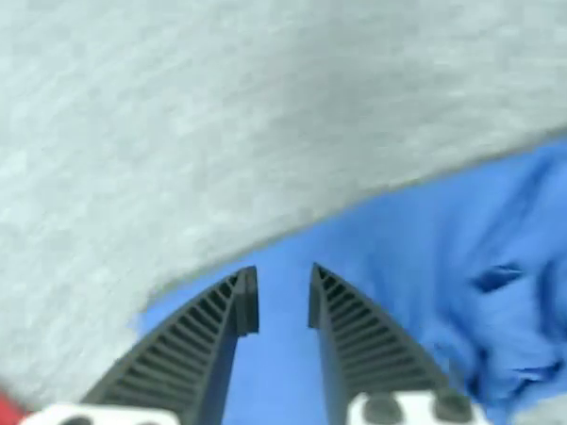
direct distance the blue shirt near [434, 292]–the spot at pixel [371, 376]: 7 in.
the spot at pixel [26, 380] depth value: 10 in.
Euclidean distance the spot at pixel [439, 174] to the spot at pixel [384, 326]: 7 in.
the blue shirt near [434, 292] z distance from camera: 9 in.
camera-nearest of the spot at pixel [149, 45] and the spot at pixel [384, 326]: The spot at pixel [384, 326].
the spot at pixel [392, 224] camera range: 10 in.
